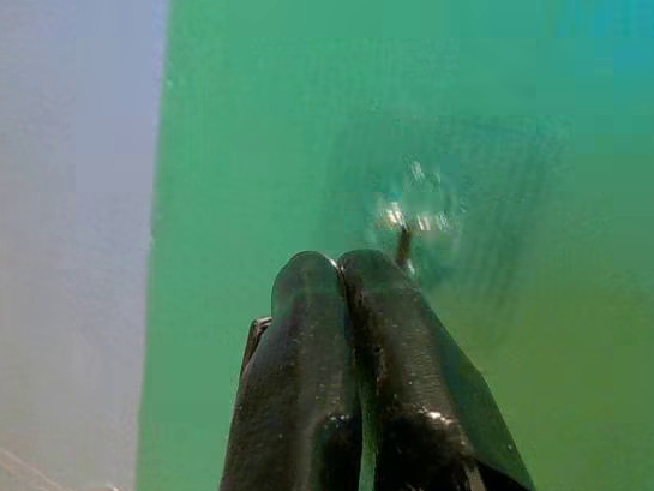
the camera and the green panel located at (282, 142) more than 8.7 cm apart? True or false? True
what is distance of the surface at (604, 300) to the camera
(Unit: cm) 11.5 cm
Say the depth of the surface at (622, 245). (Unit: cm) 11.1 cm
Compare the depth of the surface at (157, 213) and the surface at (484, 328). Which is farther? The surface at (157, 213)
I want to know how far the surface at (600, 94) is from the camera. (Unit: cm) 10.7 cm
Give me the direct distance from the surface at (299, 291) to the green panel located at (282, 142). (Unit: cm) 8.0 cm
